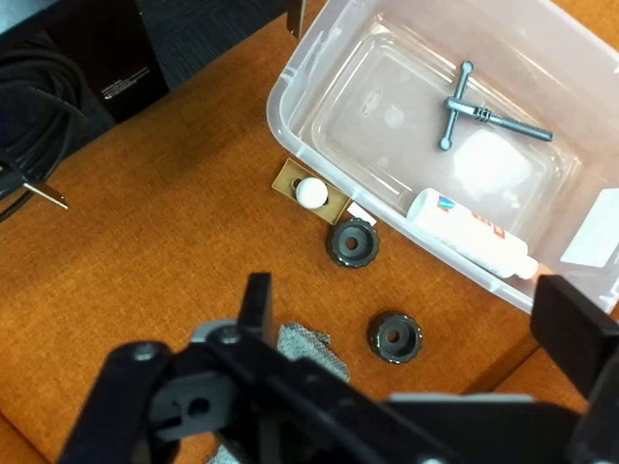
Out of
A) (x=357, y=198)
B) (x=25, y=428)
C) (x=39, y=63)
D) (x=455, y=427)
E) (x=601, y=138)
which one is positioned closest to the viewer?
(x=455, y=427)

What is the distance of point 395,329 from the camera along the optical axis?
1.820 feet

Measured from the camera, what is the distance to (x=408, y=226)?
0.446 m

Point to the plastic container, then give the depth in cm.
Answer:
(525, 54), 53.3 cm

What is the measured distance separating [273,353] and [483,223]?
1.584 feet

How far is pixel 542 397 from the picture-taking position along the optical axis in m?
0.526

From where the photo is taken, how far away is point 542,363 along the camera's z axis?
1.859 ft

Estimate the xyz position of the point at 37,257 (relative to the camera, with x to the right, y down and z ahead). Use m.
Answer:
(-0.291, 0.027, 0.520)

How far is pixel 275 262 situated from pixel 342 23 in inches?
10.37

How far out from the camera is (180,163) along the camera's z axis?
550 mm

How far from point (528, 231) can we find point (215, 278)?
0.389 meters

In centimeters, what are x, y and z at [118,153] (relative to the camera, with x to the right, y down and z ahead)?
(-21.4, -8.8, 54.3)

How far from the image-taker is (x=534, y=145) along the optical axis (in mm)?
608

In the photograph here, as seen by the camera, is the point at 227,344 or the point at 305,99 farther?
the point at 305,99

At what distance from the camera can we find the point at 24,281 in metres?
0.516

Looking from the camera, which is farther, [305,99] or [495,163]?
[495,163]

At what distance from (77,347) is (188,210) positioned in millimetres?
187

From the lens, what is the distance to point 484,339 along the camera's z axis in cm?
58.3
